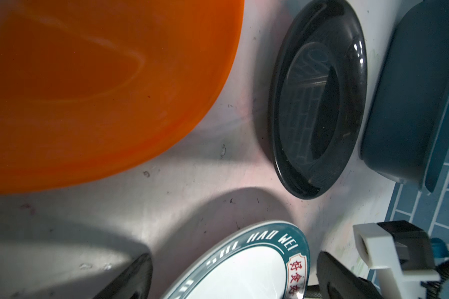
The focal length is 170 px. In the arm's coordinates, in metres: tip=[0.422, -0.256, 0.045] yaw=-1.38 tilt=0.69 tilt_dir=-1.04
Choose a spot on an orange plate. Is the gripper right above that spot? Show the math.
Orange plate: at (115, 70)
Where the gripper would land: (222, 241)
Gap right in the picture ≈ -0.041 m
Gap up in the picture ≈ 0.089 m
Picture right, in the arm's axes = (cos(yaw), sin(yaw)) = (cos(-1.38), sin(-1.38)) = (0.190, -0.982)
Picture up, in the arm's axes = (-sin(yaw), cos(yaw)) = (0.982, 0.190)
Move = gap right × picture right + gap up × picture up = -0.041 × (0.190, -0.982) + 0.089 × (0.982, 0.190) = (0.080, 0.057) m
Goal = tip + move = (0.422, -0.256) + (0.080, 0.057) = (0.502, -0.199) m
Length of the move = √(0.080² + 0.057²) = 0.098 m
Lined up (within 0.02 m)? 0.098 ≥ 0.02, so no
